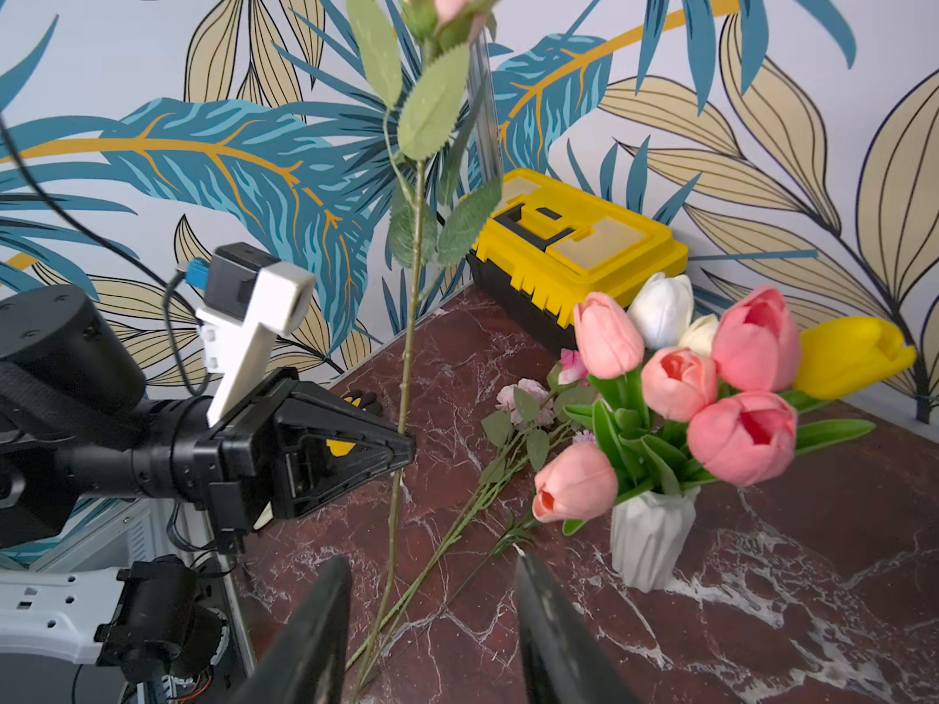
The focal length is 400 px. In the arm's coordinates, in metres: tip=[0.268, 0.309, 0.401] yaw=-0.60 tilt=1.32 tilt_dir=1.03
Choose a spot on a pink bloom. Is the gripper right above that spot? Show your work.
Pink bloom: at (743, 431)
Going straight down, the gripper lands: below the image
Error right in the image ≈ 0.120 m
Error up in the image ≈ 0.066 m
Image right, in the arm's axes = (cos(yaw), sin(yaw)) = (cos(-0.60), sin(-0.60)) = (0.825, -0.565)
Image up, in the arm's axes = (-sin(yaw), cos(yaw)) = (0.565, 0.825)
Move = error right × image right + error up × image up = 0.120 × (0.825, -0.565) + 0.066 × (0.565, 0.825) = (0.136, -0.013) m
Goal = tip + move = (0.268, 0.309) + (0.136, -0.013) = (0.404, 0.296) m
Length of the move = √(0.136² + (-0.013)²) = 0.137 m
Lined up (within 0.02 m)? 0.137 ≥ 0.02, so no
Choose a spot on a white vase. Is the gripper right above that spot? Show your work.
White vase: at (653, 519)
Going straight down, the gripper lands: below the image
Error right in the image ≈ 0.122 m
Error up in the image ≈ 0.112 m
Image right, in the arm's axes = (cos(yaw), sin(yaw)) = (cos(-0.60), sin(-0.60)) = (0.825, -0.565)
Image up, in the arm's axes = (-sin(yaw), cos(yaw)) = (0.565, 0.825)
Move = error right × image right + error up × image up = 0.122 × (0.825, -0.565) + 0.112 × (0.565, 0.825) = (0.164, 0.023) m
Goal = tip + move = (0.268, 0.309) + (0.164, 0.023) = (0.432, 0.332) m
Length of the move = √(0.164² + 0.023²) = 0.166 m
Lined up (within 0.02 m)? 0.166 ≥ 0.02, so no
